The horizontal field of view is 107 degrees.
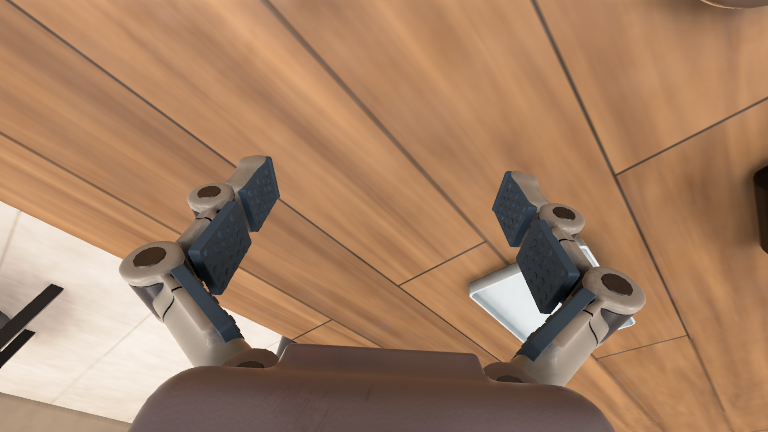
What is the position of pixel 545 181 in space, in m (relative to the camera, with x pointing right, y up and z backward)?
(0.152, 0.032, -0.271)

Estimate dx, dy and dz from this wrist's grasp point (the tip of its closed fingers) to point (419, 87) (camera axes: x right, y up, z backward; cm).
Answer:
(2.6, 8.2, -8.2)

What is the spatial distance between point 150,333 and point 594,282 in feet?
9.59

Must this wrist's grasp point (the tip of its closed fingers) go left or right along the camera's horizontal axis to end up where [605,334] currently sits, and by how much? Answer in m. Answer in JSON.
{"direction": "right", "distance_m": 0.061}

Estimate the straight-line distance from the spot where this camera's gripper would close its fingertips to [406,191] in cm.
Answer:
14.6

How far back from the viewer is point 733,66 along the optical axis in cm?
20.5

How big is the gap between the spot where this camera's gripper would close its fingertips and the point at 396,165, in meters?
0.13

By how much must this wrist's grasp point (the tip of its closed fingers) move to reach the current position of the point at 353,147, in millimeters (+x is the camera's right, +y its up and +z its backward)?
(-29, 44, -116)

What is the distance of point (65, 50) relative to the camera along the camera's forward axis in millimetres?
213

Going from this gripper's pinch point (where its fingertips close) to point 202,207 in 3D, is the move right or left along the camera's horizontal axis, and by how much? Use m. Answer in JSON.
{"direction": "left", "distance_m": 0.065}

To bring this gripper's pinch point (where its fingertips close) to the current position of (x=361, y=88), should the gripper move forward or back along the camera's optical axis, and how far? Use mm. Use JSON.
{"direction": "forward", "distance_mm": 84}

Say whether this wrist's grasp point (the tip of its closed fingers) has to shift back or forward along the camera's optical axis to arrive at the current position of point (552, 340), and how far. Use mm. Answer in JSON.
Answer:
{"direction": "back", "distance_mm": 70}

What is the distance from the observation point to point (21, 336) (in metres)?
2.17

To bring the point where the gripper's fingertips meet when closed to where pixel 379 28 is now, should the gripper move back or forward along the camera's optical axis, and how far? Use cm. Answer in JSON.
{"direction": "forward", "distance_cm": 5.8}

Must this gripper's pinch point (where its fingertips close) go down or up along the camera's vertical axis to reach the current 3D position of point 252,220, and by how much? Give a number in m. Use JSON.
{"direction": "down", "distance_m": 0.018}

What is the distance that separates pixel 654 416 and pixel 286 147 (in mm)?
968

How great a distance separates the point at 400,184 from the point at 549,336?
0.715ft

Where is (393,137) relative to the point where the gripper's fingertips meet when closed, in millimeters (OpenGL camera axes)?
(6, 51, -109)

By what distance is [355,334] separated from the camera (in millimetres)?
466

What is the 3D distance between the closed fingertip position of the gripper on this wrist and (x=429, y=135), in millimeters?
124
